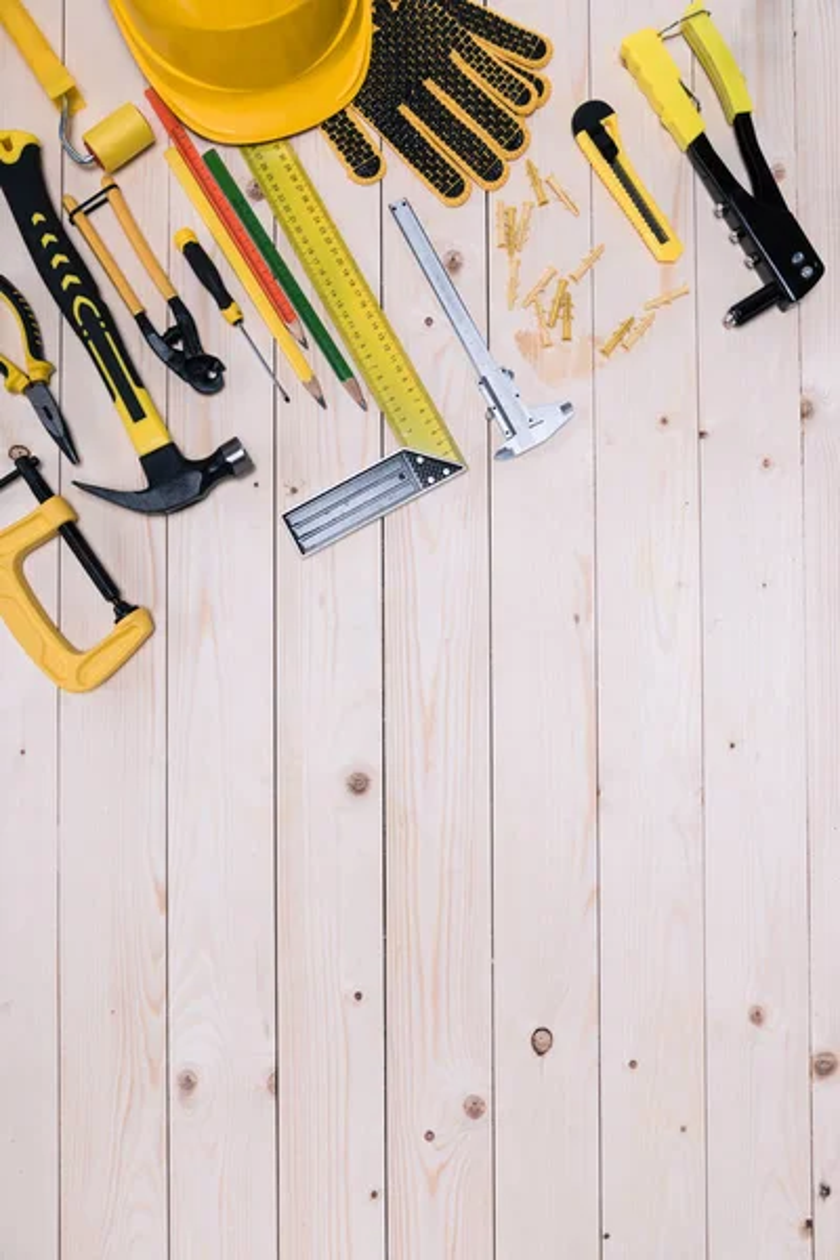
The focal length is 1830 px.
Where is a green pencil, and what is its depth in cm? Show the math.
Position in the image: (284, 276)
Endpoints: (206, 152), (366, 410)
Size in the image = √((366 − 206)² + (410 − 152)²) = 304 px
True size ≈ 24.4 cm
Depth = focal length × true size / size in the image = 1830 × 24.4 / 304 = 146.9 cm
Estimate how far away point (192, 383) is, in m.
1.467
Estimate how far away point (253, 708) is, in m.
1.482
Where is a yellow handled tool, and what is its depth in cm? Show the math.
Position in the image: (727, 194)
Endpoints: (652, 30), (794, 303)
Size in the image = √((794 − 652)² + (303 − 30)²) = 308 px
True size ≈ 24.7 cm
Depth = focal length × true size / size in the image = 1830 × 24.7 / 308 = 146.8 cm
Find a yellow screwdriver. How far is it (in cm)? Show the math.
Position in the image: (219, 292)
Endpoints: (181, 229), (288, 400)
Size in the image = √((288 − 181)² + (400 − 229)²) = 202 px
True size ≈ 16.0 cm
Depth = focal length × true size / size in the image = 1830 × 16.0 / 202 = 145.0 cm
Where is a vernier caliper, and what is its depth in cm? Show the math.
Position in the image: (484, 362)
Endpoints: (393, 204), (536, 446)
Size in the image = √((536 − 393)² + (446 − 204)²) = 281 px
True size ≈ 22.5 cm
Depth = focal length × true size / size in the image = 1830 × 22.5 / 281 = 146.5 cm
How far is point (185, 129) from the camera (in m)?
1.479
